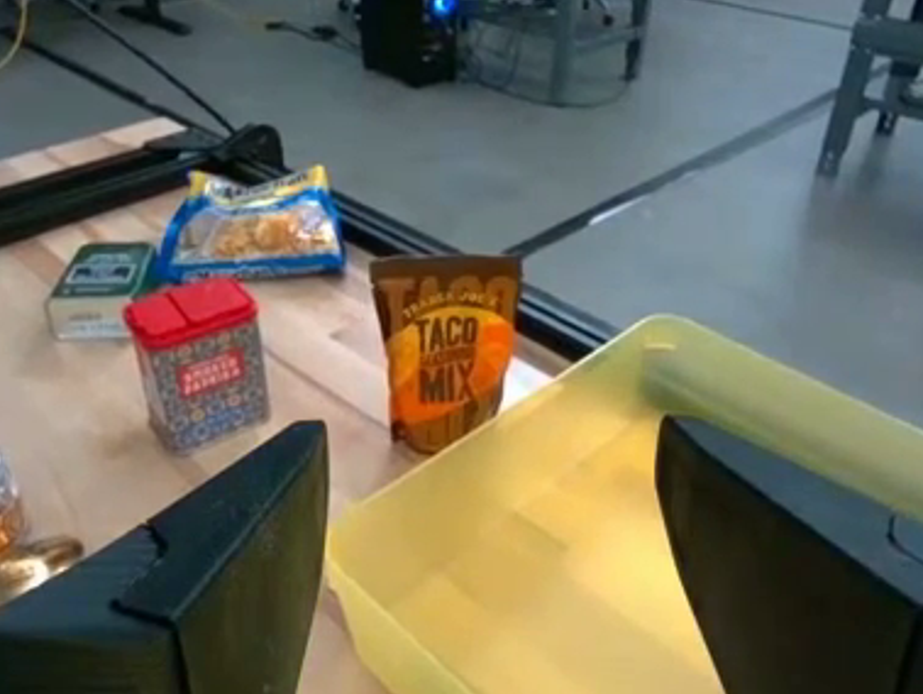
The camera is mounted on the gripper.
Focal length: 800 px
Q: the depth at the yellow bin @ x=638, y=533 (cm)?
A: 41.1 cm
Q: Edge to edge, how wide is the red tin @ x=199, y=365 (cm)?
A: 6.6 cm
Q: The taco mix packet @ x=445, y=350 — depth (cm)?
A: 42.5 cm
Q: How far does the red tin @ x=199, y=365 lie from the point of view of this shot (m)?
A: 0.430 m
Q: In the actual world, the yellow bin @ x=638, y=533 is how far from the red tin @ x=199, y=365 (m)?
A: 0.249 m
